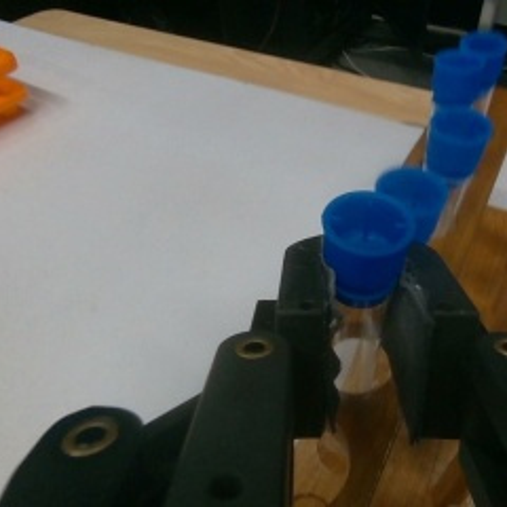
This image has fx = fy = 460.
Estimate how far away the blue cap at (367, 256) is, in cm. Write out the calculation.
Real span ≈ 2.1 cm
Endpoints: (367, 193), (367, 305)
Apparent span = 305 - 193 = 112 px
Distance from the camera = focal length · real span / apparent span = 460 · 2.1 / 112 = 8.6 cm
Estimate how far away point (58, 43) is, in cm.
48.4
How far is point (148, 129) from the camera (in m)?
0.360
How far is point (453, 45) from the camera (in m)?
1.876
